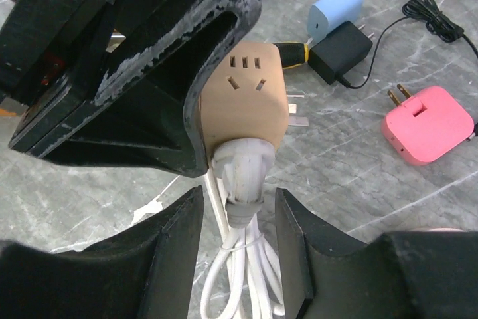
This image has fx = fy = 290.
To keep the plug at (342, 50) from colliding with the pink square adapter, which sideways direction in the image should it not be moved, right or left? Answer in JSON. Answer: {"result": "right"}
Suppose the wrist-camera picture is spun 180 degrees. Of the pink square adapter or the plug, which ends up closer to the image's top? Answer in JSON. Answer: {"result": "the pink square adapter"}
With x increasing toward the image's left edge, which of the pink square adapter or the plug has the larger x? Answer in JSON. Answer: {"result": "the plug"}
